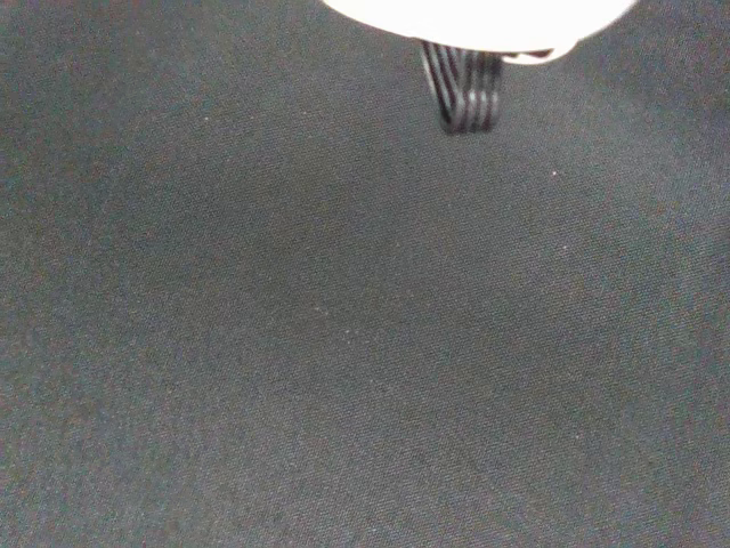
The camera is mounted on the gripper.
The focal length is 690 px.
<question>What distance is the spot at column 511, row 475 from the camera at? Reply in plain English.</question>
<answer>7.6 inches.</answer>
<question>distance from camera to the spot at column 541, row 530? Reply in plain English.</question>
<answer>The depth is 7.5 inches.</answer>
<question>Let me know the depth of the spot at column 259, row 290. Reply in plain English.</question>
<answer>Approximately 7.7 inches.</answer>
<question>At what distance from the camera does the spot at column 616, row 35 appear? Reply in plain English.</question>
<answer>Maybe 8.2 inches.</answer>
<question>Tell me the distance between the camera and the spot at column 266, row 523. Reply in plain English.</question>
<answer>The camera is 7.5 inches from the spot at column 266, row 523.</answer>
